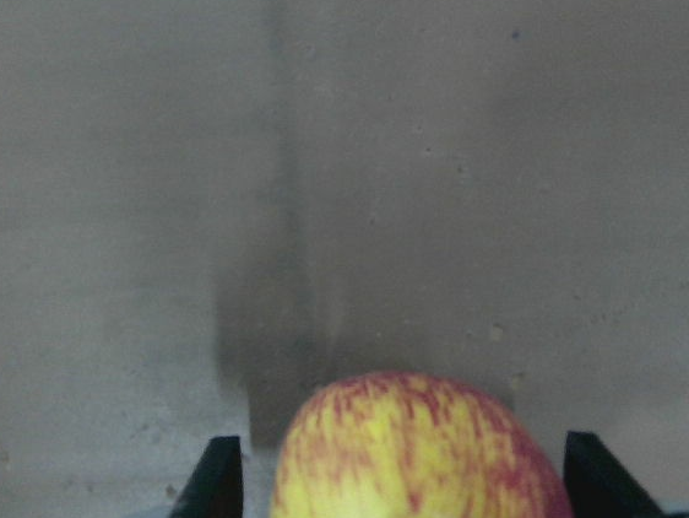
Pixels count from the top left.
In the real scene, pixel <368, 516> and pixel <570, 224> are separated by 9.0 centimetres, point to point.
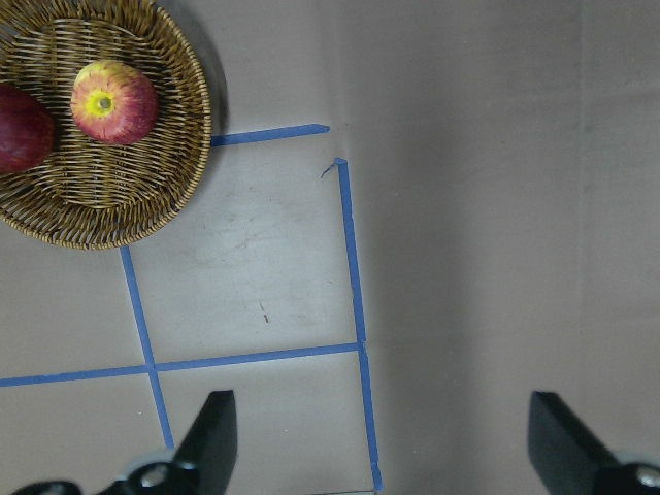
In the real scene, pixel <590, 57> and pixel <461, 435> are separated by 41.9 centimetres, point to point.
